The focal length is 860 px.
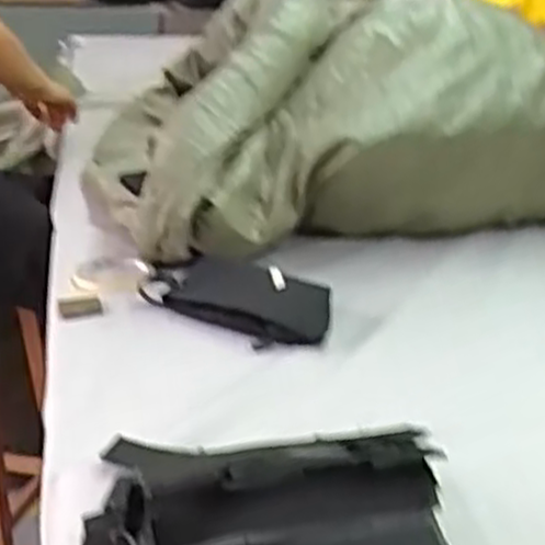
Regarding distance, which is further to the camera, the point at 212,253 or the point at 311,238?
the point at 311,238

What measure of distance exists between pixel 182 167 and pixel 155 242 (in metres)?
0.099

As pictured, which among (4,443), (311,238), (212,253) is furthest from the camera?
(4,443)

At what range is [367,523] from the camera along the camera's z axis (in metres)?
0.543

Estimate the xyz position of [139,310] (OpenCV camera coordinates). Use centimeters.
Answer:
(-14.5, 4.2, 96.0)

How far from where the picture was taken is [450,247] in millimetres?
1131

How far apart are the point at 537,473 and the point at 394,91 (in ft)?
1.821

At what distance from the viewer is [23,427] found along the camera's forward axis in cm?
169.9

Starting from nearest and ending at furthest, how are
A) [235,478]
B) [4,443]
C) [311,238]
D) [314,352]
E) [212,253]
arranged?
[235,478]
[314,352]
[212,253]
[311,238]
[4,443]

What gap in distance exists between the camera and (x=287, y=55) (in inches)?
48.70

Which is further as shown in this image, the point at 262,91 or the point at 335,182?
the point at 262,91

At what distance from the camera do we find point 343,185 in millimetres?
1100

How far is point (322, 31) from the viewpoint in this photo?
132.4cm

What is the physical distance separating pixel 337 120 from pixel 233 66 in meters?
0.177

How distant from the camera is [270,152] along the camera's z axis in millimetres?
1130

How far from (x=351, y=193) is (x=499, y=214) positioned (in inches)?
9.84

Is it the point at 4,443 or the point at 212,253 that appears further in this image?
the point at 4,443

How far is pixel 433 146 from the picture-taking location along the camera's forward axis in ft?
3.545

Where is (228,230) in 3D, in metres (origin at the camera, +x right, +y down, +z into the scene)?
(-0.051, -0.049, 1.018)

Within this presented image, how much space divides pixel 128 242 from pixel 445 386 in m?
0.498

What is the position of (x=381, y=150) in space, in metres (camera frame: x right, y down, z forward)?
(0.135, -0.151, 1.060)

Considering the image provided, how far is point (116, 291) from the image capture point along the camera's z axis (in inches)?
40.75

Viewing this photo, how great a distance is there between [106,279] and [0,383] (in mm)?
665
